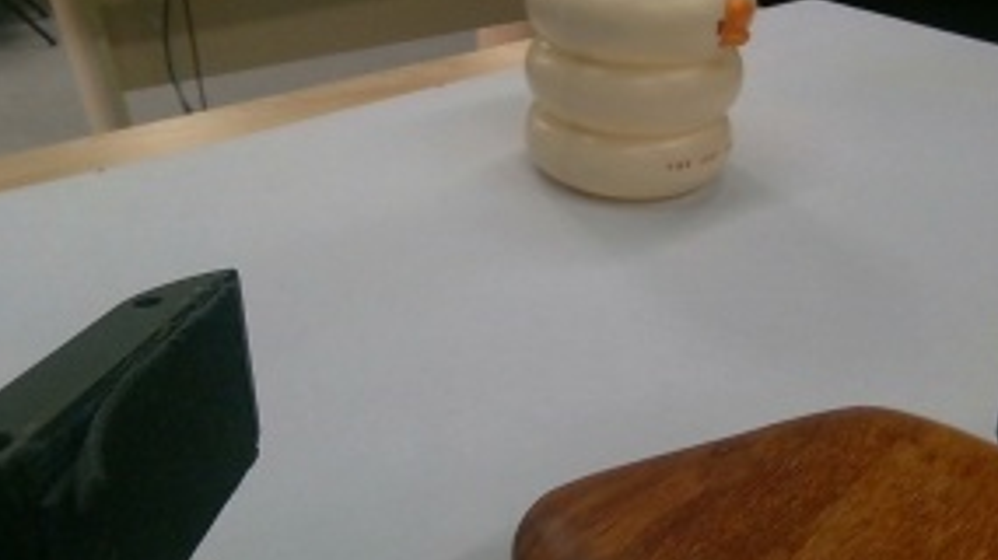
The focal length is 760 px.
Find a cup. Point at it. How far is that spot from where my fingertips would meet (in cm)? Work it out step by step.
Where the fingertips would meet: pixel (615, 327), depth ≈ 11.2 cm
Cup: pixel (635, 64), depth ≈ 32.1 cm
Forward = object depth - fingertip depth = 32.1 - 11.2 = 20.9 cm
Right of the fingertips ≈ 2.9 cm
Down from the fingertips ≈ -9.9 cm
Distance = √(forward² + right² + down²) = √(20.9² + 2.9² + (-9.9)²) = 23.3 cm
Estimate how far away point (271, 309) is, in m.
0.284
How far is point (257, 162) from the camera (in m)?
0.388
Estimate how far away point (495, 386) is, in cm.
25.2
